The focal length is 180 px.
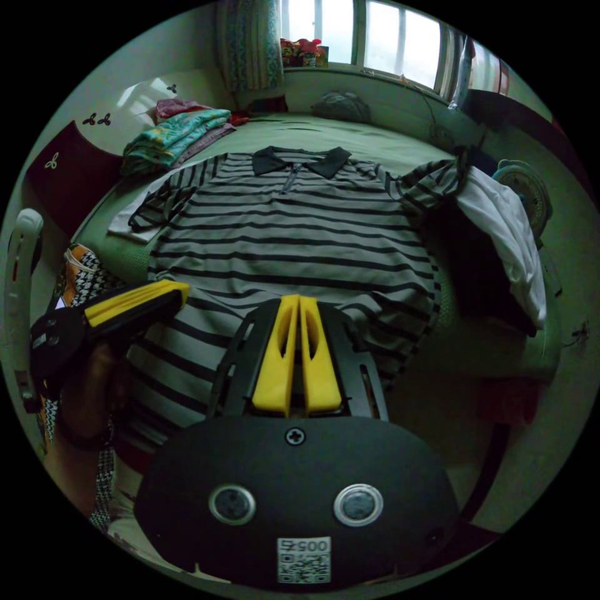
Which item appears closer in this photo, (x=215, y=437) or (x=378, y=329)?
(x=215, y=437)

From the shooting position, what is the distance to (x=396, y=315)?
0.19m

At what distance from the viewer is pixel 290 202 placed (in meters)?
0.28

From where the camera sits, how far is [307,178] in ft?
1.03

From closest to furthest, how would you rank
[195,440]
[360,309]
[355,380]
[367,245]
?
[195,440]
[355,380]
[360,309]
[367,245]

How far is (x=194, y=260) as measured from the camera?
0.25 m

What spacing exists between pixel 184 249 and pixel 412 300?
0.36 metres

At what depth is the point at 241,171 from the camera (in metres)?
0.33

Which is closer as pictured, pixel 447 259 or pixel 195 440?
pixel 195 440

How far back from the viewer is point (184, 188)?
288 millimetres

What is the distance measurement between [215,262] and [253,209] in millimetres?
121

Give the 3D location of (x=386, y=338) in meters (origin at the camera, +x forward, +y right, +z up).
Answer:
(0.197, 0.104, -0.040)

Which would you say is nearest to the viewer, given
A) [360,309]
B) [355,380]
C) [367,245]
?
[355,380]

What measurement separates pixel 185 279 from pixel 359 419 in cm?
28.9

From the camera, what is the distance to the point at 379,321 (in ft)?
0.63

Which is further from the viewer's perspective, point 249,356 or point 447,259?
point 447,259

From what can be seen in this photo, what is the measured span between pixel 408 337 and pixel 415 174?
0.33 meters

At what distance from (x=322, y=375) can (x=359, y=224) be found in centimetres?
26.3

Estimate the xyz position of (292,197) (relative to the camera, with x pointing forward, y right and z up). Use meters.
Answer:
(0.281, -0.017, 0.193)

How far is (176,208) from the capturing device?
28.0 cm

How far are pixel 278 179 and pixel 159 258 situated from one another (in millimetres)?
284

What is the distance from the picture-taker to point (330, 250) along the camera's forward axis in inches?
9.20

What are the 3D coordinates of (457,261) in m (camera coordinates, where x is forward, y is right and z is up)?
(0.200, 0.239, 0.067)
